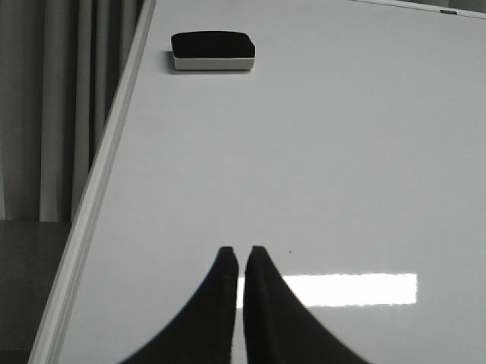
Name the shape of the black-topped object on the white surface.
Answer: It is a rectangular block with rounded corners.
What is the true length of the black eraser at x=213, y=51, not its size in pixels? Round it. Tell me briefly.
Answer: The physical length of the black eraser at x=213, y=51 comes to roughly 11 cm.
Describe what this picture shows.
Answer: A black-topped eraser with a pale base sits near the far edge of a large white surface, with a bright white patch and the blurry dark tips of a gripper closer to the camera and a grey curtain-like backdrop at the left.
